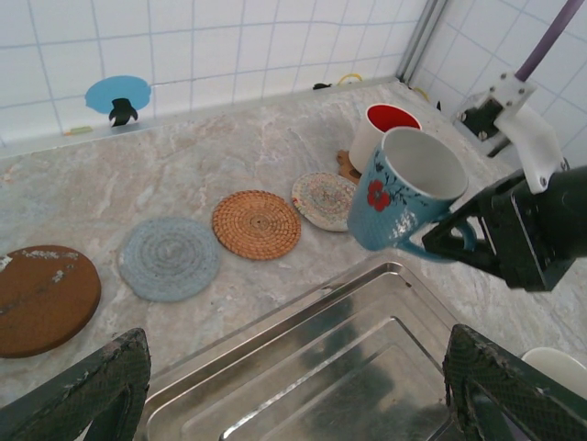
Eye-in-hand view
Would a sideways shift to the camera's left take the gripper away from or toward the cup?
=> Away from.
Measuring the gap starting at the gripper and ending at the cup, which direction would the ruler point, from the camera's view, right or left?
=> Right.
